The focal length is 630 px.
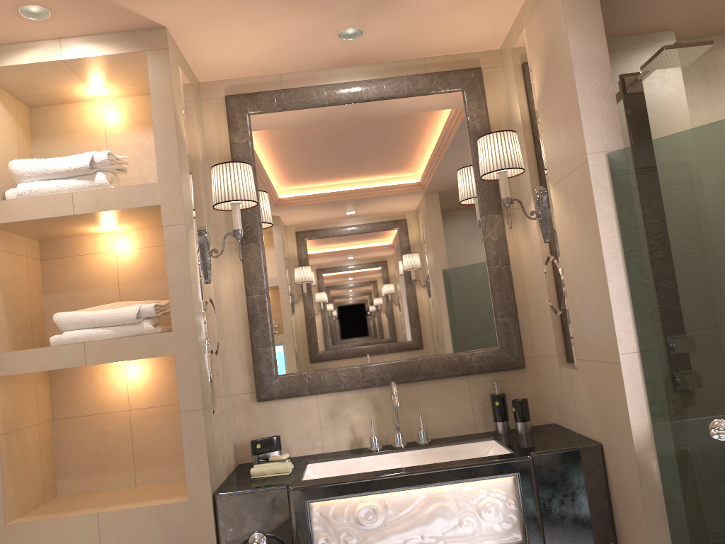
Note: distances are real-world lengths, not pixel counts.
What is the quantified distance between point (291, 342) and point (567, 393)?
112cm

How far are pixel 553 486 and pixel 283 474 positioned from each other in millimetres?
939

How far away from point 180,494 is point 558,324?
1530 mm

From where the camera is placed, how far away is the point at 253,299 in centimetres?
262

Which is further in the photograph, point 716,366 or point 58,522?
point 716,366

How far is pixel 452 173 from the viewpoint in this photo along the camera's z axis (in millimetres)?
2711

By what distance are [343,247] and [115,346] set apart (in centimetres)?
99

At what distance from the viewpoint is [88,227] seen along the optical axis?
241 cm

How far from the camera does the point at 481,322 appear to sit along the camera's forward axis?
8.69 feet

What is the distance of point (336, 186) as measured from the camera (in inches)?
106

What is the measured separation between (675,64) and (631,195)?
2.07 meters

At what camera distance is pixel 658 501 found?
6.17 feet

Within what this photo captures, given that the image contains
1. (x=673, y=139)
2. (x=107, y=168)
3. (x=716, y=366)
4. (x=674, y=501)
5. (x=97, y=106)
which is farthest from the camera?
(x=673, y=139)

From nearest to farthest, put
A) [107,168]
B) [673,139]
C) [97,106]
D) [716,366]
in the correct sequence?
[107,168]
[97,106]
[716,366]
[673,139]

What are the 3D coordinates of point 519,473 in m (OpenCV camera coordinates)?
(0.52, 0.67, 2.08)

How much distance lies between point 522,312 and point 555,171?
0.67 metres

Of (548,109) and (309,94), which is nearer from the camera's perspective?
(548,109)

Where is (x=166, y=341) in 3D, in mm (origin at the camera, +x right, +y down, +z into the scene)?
(-668, 238, 2144)

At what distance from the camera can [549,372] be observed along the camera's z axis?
2.63 meters

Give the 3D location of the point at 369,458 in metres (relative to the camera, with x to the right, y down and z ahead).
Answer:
(0.03, 0.74, 2.47)

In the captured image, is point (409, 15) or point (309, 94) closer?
point (409, 15)

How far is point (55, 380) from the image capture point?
2490 mm

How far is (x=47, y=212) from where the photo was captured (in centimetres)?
218
